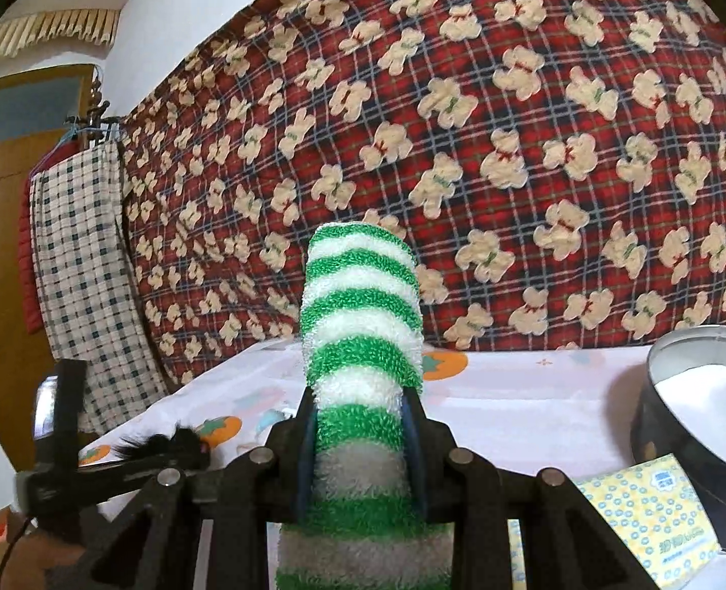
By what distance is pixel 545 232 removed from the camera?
33.6cm

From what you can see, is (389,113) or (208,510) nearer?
(208,510)

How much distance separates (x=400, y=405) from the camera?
0.104 m

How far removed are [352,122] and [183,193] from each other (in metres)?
0.476

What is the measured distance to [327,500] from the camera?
7.4cm

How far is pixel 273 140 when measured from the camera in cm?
47.4

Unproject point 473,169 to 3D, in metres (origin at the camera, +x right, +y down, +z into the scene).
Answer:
(0.139, -0.160, 0.355)

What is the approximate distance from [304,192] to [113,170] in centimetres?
82.8

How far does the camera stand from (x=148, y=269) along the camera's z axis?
819 mm

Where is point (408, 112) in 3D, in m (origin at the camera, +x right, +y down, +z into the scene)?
(0.061, -0.245, 0.362)

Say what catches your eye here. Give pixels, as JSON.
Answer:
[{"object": "round tin", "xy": [698, 417]}]

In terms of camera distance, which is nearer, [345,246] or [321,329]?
[321,329]

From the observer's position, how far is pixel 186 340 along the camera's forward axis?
0.823 metres

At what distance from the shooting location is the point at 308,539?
0.217 feet

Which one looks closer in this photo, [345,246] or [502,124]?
[345,246]

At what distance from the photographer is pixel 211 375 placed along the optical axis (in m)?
0.554

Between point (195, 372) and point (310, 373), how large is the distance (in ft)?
2.926

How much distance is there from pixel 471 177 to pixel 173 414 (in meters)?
0.562
